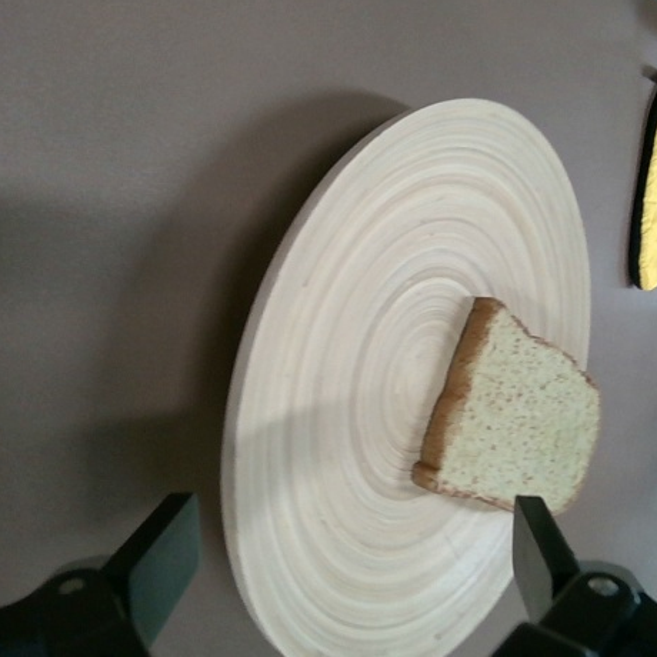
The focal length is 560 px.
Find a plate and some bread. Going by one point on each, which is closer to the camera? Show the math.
Plate: at (450, 207), depth ≈ 29.5 cm
Bread: at (517, 413), depth ≈ 35.0 cm
Compare the depths: 29.5 < 35.0
Closer to the camera: plate
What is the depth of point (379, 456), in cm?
29.7
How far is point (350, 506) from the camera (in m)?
0.28
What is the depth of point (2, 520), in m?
0.17
